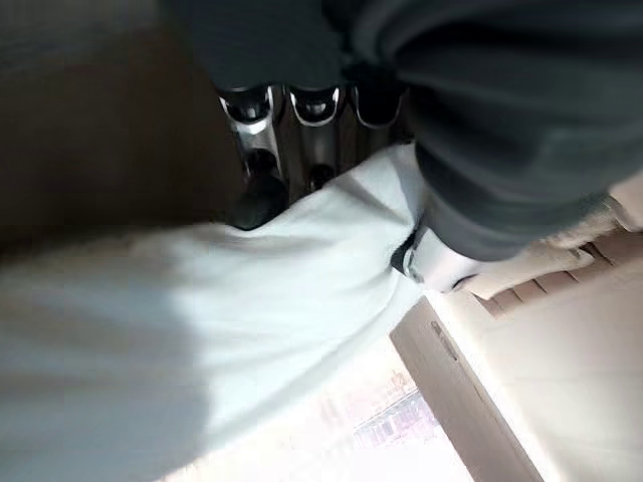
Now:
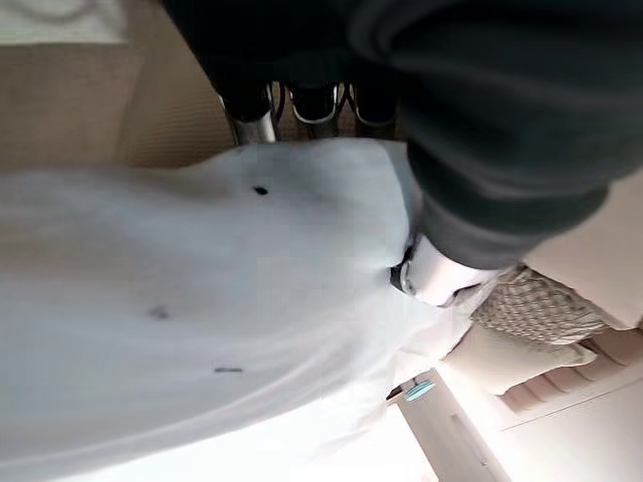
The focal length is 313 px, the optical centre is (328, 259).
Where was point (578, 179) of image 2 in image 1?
on the gripper
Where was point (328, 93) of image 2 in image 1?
on the gripper
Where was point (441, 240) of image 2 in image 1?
on the gripper
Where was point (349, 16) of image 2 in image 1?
on the gripper
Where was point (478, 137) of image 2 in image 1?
on the gripper
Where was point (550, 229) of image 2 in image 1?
on the gripper
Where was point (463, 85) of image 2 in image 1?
on the gripper
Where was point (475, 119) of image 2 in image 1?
on the gripper
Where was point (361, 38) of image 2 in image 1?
on the gripper
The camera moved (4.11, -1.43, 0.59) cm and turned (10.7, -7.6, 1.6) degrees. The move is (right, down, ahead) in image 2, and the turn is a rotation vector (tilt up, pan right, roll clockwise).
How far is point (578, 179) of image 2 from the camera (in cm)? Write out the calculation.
Same point in image 1: it moves with the camera, so can't triangulate
Depth by eye ≈ 7.1 cm
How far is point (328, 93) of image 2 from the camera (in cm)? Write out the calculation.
Same point in image 1: it moves with the camera, so can't triangulate
Depth by eye ≈ 11.6 cm
